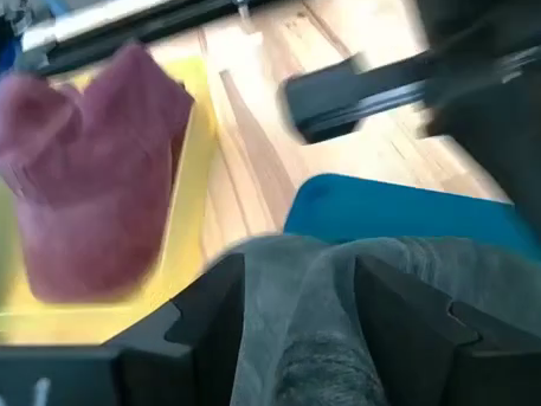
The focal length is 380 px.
Length of the straight line joining the point at <62, 167> and the point at <124, 140>? Report lengths in cm.

4.9cm

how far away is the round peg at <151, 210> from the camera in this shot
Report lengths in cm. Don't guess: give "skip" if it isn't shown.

skip

The point at <118, 171> is how far from the maroon hat at <88, 180>? Report lengths in cm. Don't guess: give "skip" if it isn't shown.

2.3cm

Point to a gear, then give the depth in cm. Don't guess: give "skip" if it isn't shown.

skip

